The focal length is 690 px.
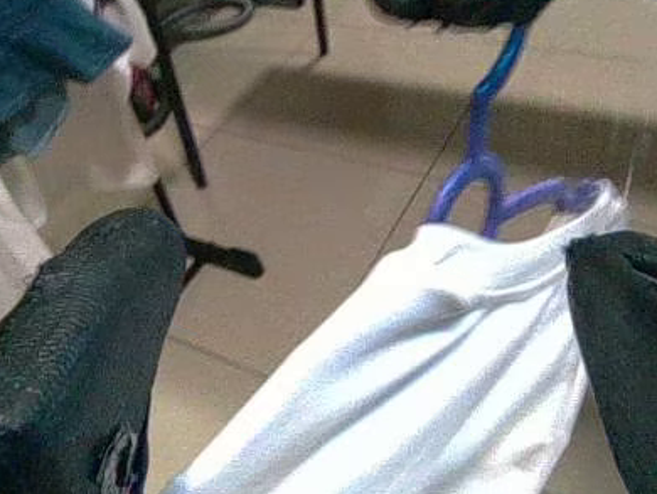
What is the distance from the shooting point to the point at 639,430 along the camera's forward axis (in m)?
0.088

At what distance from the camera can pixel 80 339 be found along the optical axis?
6.7 centimetres

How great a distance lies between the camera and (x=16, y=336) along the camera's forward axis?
0.223 ft

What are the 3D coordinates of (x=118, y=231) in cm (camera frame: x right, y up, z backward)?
(-2.7, 0.2, -8.8)

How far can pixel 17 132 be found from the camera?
2.847 ft

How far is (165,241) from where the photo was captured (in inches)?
3.81

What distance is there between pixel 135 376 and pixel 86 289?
0.041 ft

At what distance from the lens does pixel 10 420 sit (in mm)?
61

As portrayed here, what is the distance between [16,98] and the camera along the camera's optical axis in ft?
2.703

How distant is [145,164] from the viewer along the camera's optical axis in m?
1.112

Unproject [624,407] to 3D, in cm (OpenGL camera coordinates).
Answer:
(3.8, -2.0, -9.0)

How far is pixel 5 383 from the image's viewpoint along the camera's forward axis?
0.063 metres

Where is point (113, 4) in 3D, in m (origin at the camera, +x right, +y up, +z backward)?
(-0.298, 0.336, -0.918)

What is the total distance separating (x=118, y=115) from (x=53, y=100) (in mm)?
161
